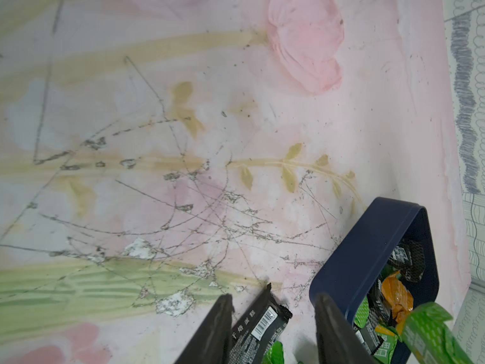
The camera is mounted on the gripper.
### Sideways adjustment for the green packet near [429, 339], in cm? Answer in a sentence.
The sideways correction needed to align the end effector with the green packet near [429, 339] is 10 cm right.

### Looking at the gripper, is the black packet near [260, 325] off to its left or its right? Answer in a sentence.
Measured against the claw, the black packet near [260, 325] lies left.

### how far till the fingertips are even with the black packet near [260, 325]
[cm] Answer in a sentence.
Ignoring sideways offset, the black packet near [260, 325] is ahead of the fingertips along the gripper's axis by 6 cm.

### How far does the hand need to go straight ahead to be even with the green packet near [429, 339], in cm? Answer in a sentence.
Moving straight along its axis, the tool tip reaches the level of the green packet near [429, 339] after 2 cm.

